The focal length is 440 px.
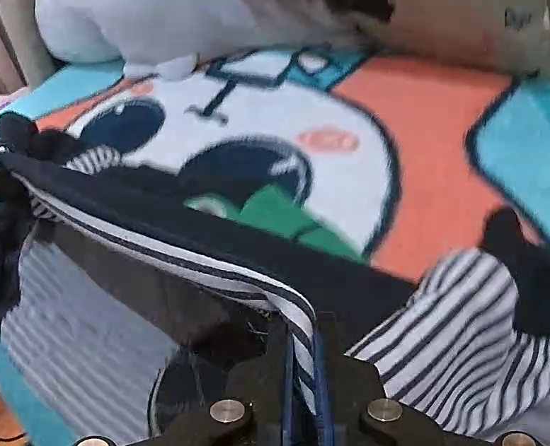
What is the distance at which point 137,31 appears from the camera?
1.331 ft

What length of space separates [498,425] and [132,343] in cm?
17.3

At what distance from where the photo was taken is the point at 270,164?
0.972 feet

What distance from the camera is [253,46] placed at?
0.410 meters

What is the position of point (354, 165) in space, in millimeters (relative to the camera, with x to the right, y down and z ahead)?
(51, -37, 277)

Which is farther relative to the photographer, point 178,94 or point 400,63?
point 178,94

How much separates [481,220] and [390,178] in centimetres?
6.4

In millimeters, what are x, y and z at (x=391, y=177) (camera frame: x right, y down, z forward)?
(73, -28, 263)

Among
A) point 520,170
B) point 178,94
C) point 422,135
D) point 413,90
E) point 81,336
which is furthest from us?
point 178,94

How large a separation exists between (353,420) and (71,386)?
17.9cm

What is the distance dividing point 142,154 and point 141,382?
0.207 m

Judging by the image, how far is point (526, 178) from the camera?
0.779 ft

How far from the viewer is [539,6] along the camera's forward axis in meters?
0.258

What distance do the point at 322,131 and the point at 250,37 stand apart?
0.160 metres

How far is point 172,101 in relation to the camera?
0.395m

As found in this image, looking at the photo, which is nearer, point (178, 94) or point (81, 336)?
point (81, 336)

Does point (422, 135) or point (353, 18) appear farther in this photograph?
point (353, 18)

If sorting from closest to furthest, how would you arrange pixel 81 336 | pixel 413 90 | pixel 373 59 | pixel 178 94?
1. pixel 81 336
2. pixel 413 90
3. pixel 373 59
4. pixel 178 94

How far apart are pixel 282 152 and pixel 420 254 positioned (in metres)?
0.127

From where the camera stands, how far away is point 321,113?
324 millimetres

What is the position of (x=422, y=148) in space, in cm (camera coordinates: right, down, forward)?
(9.8, -5.0, 27.4)

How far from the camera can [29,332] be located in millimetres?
228

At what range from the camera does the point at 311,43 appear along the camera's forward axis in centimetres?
39.8
